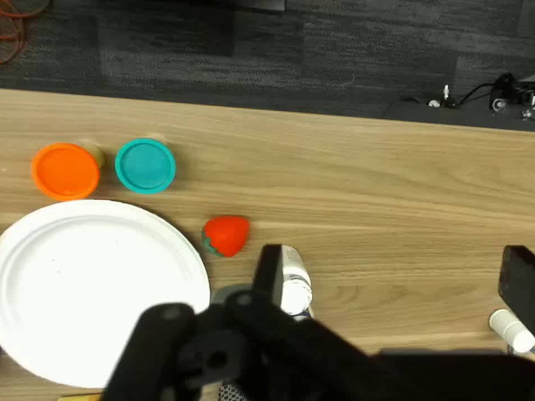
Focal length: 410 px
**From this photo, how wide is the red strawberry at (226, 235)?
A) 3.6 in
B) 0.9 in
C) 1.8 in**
C

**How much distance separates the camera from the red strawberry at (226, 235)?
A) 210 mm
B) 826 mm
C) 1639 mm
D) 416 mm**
D

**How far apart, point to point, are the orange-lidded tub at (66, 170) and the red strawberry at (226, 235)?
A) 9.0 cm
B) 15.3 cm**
B

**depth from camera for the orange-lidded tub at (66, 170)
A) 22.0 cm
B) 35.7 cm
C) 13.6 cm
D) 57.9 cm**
B

